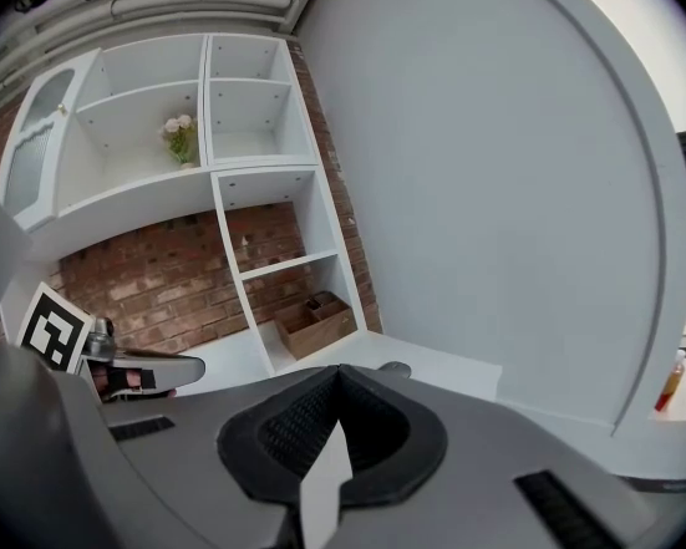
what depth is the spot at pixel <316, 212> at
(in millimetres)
About 545mm from the camera.
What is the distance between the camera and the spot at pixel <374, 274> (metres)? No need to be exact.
It's 0.94m away.
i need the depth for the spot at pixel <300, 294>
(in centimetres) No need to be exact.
I'd estimate 77cm.
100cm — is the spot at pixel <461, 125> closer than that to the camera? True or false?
True
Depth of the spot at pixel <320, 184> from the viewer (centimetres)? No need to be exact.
It's roughly 49cm from the lens.
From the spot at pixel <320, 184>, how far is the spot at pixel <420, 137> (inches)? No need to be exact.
About 15in.
